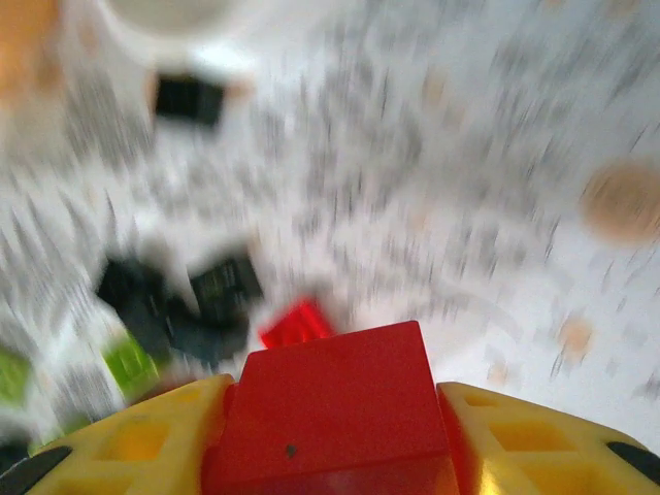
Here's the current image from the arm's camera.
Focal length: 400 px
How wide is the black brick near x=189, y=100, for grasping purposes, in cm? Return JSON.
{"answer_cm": 2.4}
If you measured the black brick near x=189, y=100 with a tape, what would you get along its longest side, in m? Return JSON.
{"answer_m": 0.036}
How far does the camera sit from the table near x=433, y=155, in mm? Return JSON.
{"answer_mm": 208}
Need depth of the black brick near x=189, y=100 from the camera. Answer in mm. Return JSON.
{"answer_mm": 223}
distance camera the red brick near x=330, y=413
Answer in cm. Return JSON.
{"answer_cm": 7.5}
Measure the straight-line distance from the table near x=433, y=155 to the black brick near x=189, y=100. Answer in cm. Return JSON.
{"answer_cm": 13.7}
